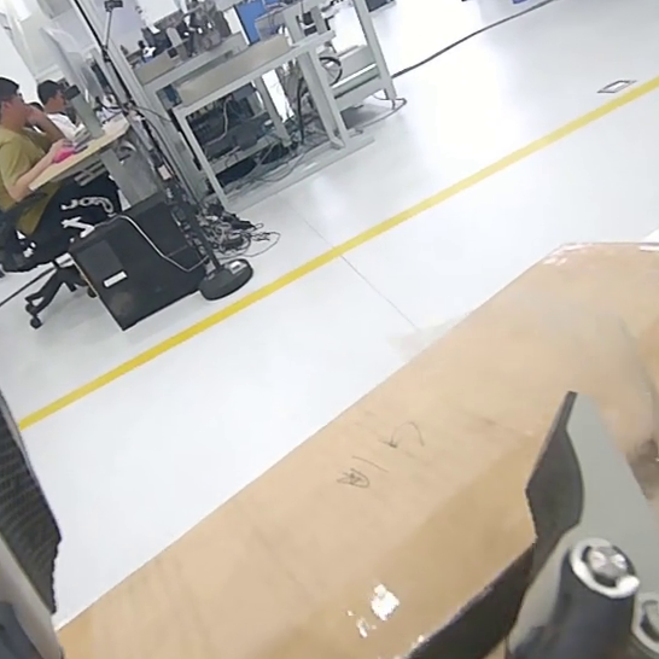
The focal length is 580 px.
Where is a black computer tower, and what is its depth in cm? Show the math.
Pixel: (139, 261)
Opposite edges: (96, 291), (185, 235)
Apparent size = sqrt((185 - 96)**2 + (291 - 235)**2) = 105 px
True size ~ 47.9 cm
Distance = focal length * true size / apparent size = 580 * 47.9 / 105 = 264.6 cm
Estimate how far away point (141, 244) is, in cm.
258.3
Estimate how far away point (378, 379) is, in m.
1.625
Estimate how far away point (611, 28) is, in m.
3.135
